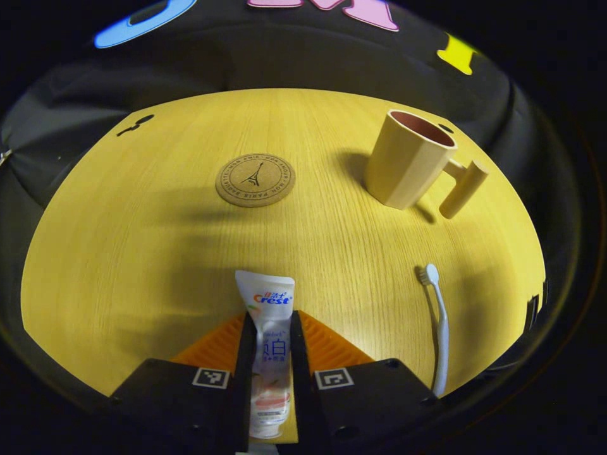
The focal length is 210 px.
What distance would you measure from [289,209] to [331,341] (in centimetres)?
13.9

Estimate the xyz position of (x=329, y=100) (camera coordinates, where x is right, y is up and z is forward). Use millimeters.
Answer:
(76, 350, 401)

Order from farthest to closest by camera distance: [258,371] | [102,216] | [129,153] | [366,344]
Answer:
[129,153] → [102,216] → [366,344] → [258,371]

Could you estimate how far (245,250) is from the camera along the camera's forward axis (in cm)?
16.5

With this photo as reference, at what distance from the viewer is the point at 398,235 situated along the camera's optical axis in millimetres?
195

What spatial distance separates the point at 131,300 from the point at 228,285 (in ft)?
0.319

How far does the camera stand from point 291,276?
6.22 inches

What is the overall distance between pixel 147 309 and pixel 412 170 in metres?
0.270

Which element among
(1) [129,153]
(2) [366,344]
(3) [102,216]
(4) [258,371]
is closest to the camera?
(4) [258,371]

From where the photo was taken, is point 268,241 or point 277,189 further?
point 277,189

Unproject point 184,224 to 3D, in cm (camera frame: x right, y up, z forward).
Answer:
(-11.4, 0.4, 17.1)

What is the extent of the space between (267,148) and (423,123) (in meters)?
0.201

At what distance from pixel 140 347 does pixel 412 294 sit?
0.247 metres

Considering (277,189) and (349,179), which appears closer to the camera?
(277,189)

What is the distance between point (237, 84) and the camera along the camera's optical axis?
0.389 m

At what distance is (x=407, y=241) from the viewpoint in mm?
192

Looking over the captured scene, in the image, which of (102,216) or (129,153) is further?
(129,153)

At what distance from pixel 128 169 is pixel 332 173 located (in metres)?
0.299

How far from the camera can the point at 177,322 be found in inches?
4.74

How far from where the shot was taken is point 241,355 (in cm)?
7.8

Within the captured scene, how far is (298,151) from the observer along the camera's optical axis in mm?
255

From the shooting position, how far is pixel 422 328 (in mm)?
141

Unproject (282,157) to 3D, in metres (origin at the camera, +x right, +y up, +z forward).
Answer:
(-0.025, 0.103, 0.244)
